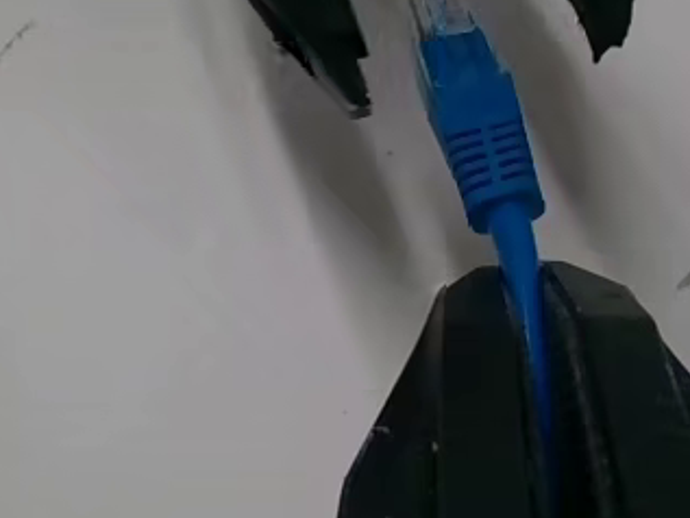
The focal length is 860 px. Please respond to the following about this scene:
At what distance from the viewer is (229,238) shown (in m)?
0.168

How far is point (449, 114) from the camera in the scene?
11.6 cm

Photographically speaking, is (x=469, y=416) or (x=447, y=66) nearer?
(x=469, y=416)

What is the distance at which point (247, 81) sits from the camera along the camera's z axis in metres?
0.188

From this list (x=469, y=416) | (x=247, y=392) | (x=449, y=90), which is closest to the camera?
(x=469, y=416)

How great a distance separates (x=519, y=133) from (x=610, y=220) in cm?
6.8

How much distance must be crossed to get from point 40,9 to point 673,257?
14.9 cm

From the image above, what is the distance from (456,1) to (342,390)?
0.069m

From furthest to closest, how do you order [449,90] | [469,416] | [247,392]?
[247,392] > [449,90] > [469,416]

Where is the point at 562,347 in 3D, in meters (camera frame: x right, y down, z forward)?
(0.020, 0.008, 0.078)

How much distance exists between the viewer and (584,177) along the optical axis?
176mm

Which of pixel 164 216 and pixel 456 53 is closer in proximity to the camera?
pixel 456 53

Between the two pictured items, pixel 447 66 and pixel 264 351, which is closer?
pixel 447 66

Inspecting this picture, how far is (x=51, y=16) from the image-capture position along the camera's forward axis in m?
0.198

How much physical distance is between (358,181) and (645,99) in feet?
0.227

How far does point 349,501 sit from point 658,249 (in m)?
0.119

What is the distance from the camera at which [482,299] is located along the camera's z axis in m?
0.086

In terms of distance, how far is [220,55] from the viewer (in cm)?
19.1

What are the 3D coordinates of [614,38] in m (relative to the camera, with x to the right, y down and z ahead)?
(0.042, -0.035, 0.130)

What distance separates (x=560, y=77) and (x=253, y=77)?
6.8 cm

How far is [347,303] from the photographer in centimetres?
16.1

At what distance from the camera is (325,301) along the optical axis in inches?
6.35

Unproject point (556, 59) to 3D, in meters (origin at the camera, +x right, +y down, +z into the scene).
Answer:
(0.049, -0.046, 0.192)
